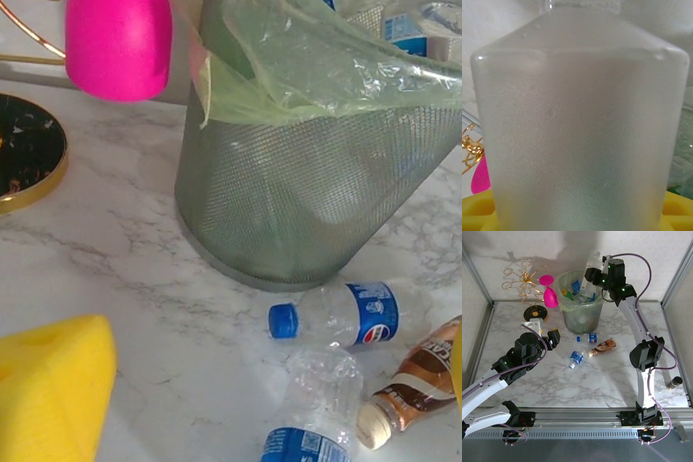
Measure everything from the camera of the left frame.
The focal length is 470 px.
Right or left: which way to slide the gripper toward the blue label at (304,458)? Right.
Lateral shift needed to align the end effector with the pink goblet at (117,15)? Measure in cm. Left 11.8 centimeters.
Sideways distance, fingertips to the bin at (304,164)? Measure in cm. Right 1.3 centimeters.
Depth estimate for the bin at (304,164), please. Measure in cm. 32.8 centimeters.
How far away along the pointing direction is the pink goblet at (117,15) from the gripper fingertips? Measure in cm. 27.2 centimeters.
